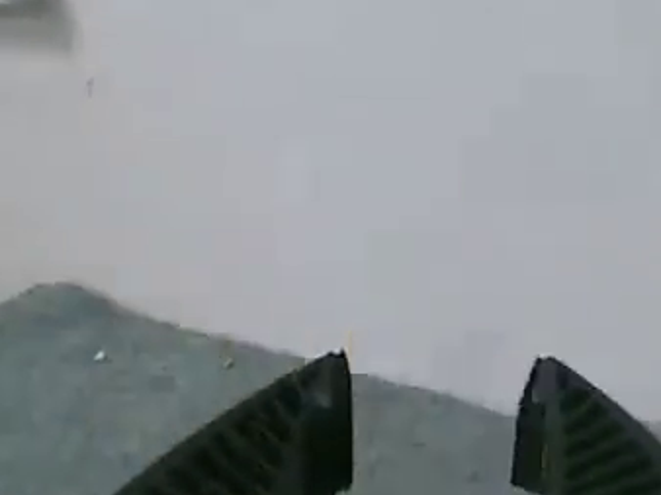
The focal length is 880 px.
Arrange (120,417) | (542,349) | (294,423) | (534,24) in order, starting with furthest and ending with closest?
(120,417), (542,349), (534,24), (294,423)

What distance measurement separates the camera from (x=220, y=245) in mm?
580

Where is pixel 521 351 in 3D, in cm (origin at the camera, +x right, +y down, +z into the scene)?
(10.5, 5.8, 48.3)

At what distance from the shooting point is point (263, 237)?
555 millimetres

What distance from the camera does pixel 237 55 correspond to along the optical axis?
49.0 cm

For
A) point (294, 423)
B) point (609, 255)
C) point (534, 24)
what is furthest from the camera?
point (609, 255)

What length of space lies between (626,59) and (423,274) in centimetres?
17.9

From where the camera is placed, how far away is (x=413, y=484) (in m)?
0.470

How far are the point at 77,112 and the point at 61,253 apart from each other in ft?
0.432

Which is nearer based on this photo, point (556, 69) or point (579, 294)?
point (556, 69)

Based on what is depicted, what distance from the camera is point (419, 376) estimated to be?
540 mm

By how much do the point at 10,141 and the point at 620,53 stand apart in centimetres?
44.6

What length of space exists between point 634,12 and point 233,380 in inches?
13.33

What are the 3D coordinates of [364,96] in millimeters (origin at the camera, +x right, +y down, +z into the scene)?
(18, -78, 456)

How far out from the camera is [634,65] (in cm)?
36.4

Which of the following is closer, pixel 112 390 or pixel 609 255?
pixel 609 255

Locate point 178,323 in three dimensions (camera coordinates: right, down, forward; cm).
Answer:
(-10.7, 5.4, 64.3)

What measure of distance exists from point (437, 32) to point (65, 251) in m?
0.377

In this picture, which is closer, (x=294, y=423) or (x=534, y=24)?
(x=294, y=423)

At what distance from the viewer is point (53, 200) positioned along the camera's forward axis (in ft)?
2.144

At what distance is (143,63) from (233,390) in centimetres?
20.6

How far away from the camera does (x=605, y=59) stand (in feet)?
1.214

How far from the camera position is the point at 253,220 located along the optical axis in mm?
552
